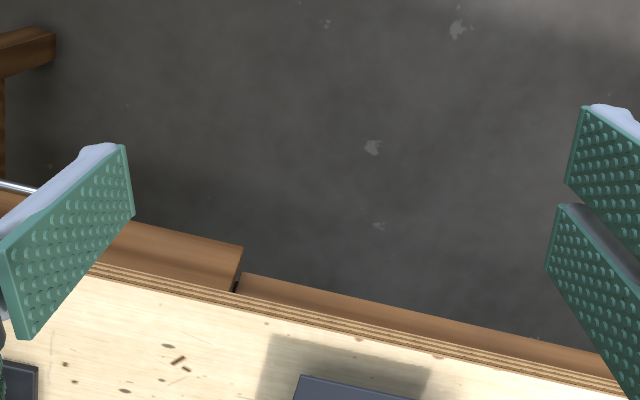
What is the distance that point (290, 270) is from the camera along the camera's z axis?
1286mm

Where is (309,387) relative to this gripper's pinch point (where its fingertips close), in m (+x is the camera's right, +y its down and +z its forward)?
(-0.015, 0.139, 0.218)

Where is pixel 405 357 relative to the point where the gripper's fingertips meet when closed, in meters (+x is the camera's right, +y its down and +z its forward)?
(0.059, 0.123, 0.240)

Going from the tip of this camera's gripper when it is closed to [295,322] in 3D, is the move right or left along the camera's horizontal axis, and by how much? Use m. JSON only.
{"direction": "left", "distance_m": 0.026}

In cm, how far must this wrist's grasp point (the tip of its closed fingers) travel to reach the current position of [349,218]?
104.6

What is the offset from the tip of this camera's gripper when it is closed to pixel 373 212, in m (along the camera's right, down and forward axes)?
(0.113, 0.030, 1.034)

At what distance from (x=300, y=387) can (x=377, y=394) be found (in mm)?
57

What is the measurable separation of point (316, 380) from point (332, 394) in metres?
0.017

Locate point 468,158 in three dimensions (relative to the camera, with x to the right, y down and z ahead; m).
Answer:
(0.316, -0.088, 1.144)

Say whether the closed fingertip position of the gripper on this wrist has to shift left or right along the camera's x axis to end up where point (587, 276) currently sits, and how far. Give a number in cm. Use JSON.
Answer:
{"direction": "right", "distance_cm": 7.3}

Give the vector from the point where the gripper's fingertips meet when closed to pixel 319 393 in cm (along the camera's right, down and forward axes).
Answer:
(-0.8, 14.4, 22.0)

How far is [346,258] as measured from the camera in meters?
1.264

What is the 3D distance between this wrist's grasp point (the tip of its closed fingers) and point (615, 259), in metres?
0.081

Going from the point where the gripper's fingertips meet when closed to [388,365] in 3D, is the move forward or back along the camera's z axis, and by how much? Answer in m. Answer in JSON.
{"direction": "forward", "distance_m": 0.244}

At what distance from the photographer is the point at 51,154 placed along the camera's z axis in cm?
118.6

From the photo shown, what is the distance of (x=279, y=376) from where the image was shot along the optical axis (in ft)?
1.410

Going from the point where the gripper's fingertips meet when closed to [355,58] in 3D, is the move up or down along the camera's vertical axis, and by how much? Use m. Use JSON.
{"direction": "up", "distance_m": 0.280}

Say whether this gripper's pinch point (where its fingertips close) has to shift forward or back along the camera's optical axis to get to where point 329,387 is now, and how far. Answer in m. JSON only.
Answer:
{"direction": "forward", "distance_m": 0.217}

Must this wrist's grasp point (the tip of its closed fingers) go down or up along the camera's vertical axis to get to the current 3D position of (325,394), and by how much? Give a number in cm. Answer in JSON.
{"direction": "down", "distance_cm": 14.5}
